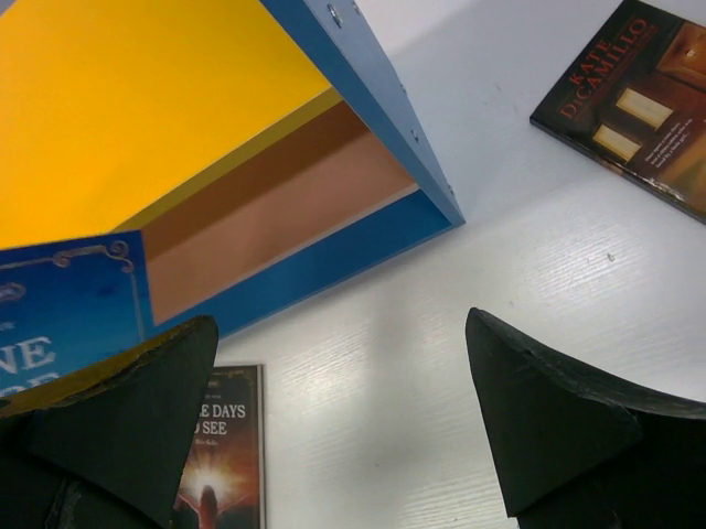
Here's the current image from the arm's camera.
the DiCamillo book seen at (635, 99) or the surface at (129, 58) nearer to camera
surface at (129, 58)

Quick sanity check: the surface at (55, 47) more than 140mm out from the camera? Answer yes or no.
Yes

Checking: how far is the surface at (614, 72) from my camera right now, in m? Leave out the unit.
0.37

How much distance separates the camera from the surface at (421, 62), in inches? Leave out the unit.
18

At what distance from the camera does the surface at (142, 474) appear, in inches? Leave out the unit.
4

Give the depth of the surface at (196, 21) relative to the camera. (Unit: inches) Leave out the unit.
9

